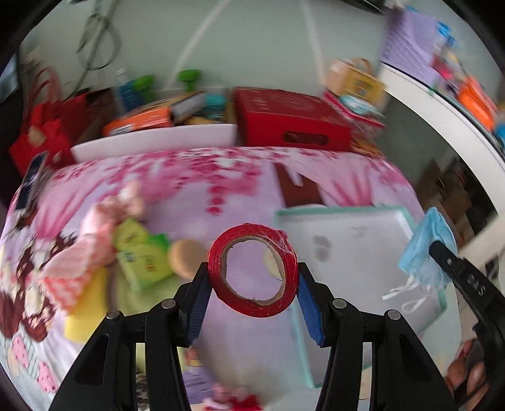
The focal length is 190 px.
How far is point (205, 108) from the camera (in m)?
0.482
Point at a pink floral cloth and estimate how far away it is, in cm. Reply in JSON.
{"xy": [199, 193], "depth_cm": 30.3}
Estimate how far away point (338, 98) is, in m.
0.544
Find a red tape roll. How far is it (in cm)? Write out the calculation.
Pixel: (276, 240)
Opposite edges: (208, 270), (297, 270)
Size in the image = 297 − 208 = 89 px
Physical size ≈ 5.2 cm
Distance from the camera = focal length × physical size / size in the image = 190 × 5.2 / 89 = 11.1 cm
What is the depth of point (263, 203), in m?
0.310
